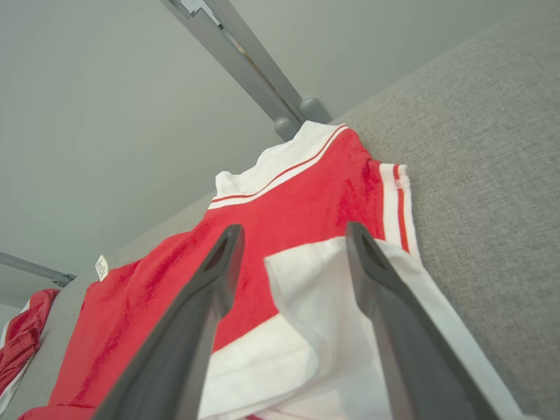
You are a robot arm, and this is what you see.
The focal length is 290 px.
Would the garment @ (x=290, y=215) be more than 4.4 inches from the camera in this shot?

yes

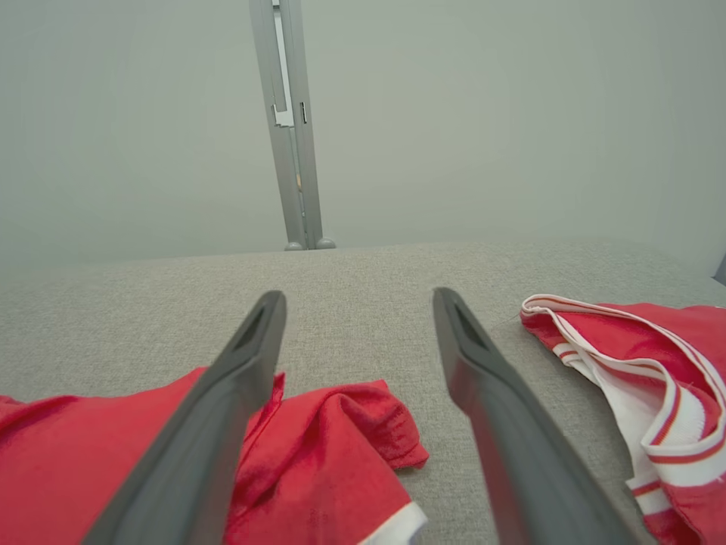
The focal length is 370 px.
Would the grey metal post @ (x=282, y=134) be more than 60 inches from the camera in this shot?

no

